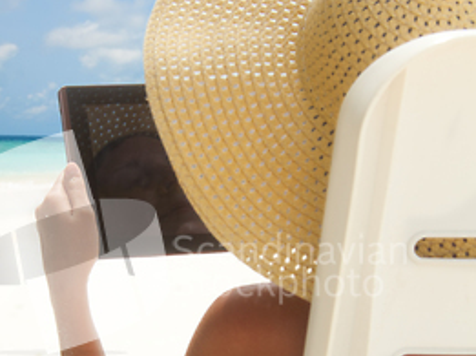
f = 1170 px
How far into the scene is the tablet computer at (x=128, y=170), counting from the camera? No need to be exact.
112 cm

